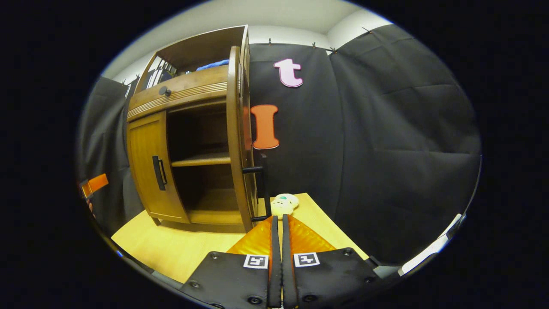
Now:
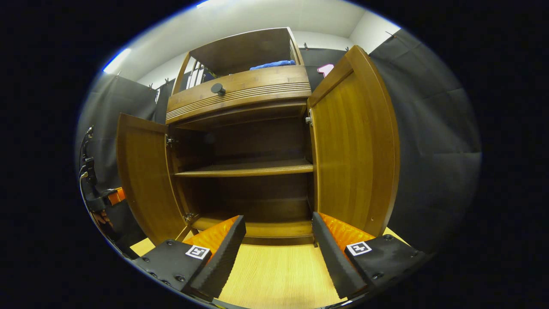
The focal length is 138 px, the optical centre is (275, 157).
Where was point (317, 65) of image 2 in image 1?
[275, 60]
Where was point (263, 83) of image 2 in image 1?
[200, 84]
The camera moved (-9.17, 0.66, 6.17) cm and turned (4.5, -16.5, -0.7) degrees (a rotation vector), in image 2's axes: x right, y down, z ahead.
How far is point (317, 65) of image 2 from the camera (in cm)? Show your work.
In image 1: (275, 60)
Lens distortion: too large to triangulate
Estimated depth ≈ 73.9 cm
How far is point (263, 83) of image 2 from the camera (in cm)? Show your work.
In image 1: (200, 84)
Lens distortion: too large to triangulate
Estimated depth ≈ 36.7 cm
